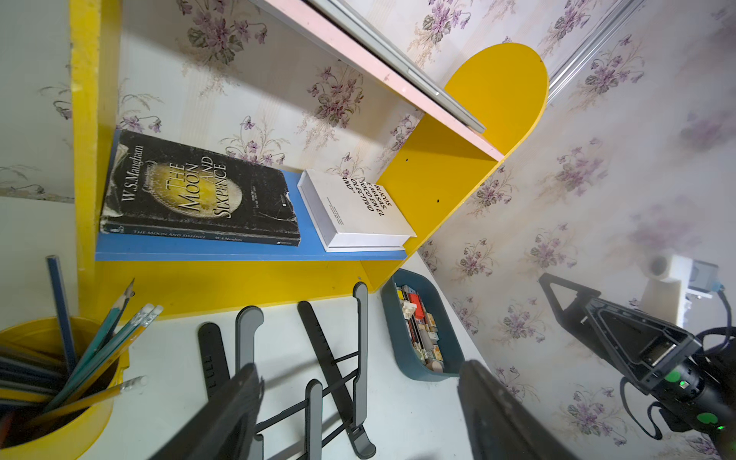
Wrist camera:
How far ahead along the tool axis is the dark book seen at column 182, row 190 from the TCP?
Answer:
Roughly 9.8 in ahead of the tips.
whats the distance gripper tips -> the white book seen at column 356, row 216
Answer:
15.2 in.
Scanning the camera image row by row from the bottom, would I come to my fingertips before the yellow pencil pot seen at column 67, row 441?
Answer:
No.
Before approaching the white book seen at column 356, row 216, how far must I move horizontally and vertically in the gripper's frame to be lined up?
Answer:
The alignment correction needed for the white book seen at column 356, row 216 in gripper coordinates is 0.5 in left and 4.3 in down.
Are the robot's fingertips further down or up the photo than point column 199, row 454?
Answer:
In the photo, the robot's fingertips appear further up.
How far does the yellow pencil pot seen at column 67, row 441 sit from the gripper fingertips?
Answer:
The fingertips are 11.7 in from the yellow pencil pot.
